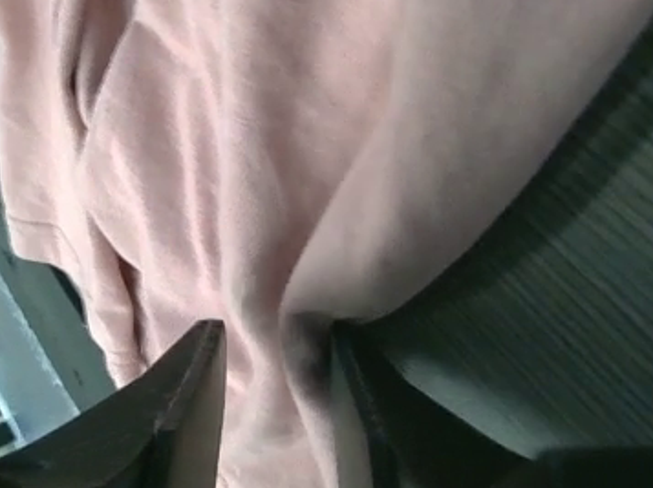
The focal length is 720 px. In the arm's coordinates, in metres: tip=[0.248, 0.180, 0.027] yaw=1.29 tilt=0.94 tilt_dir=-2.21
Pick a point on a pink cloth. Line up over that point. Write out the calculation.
Pink cloth: at (299, 42)
Spot straight below the gripper: (277, 338)
Error right in the picture ~ 0.003 m
Error up in the picture ~ 0.062 m
Picture right, in the arm's axes = (cos(yaw), sin(yaw)) = (cos(1.29), sin(1.29)) = (0.277, 0.961)
Picture up, in the arm's axes = (-sin(yaw), cos(yaw)) = (-0.961, 0.277)
Move = error right * picture right + error up * picture up = 0.003 * (0.277, 0.961) + 0.062 * (-0.961, 0.277) = (-0.059, 0.020) m
New position = tip + move = (0.248, 0.180) + (-0.059, 0.020) = (0.189, 0.200) m
Distance to move = sqrt((-0.059)**2 + 0.020**2) = 0.062 m
Lined up before the move (within 0.02 m)? 0.062 >= 0.02, so no
